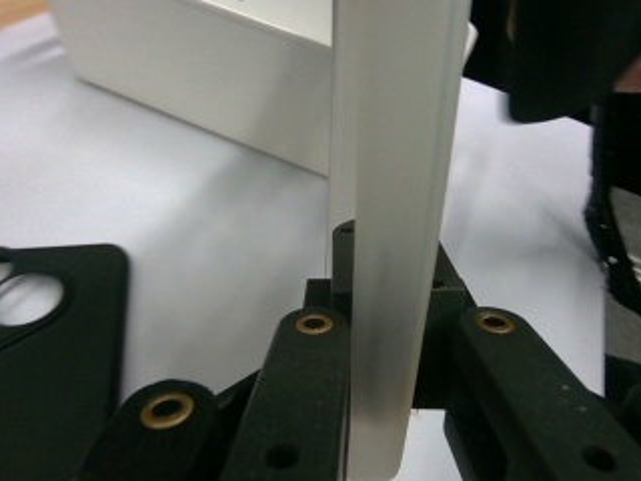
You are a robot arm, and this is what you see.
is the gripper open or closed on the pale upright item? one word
closed
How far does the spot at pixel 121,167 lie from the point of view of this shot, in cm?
Approx. 28.3 cm
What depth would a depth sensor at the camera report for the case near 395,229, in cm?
Approx. 6.5 cm
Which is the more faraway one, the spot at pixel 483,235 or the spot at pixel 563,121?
The spot at pixel 563,121
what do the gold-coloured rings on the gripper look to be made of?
brass-coloured metal
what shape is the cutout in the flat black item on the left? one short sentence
The cutout is round.
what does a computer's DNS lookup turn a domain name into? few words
an IP address
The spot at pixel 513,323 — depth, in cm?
Approx. 7.5 cm
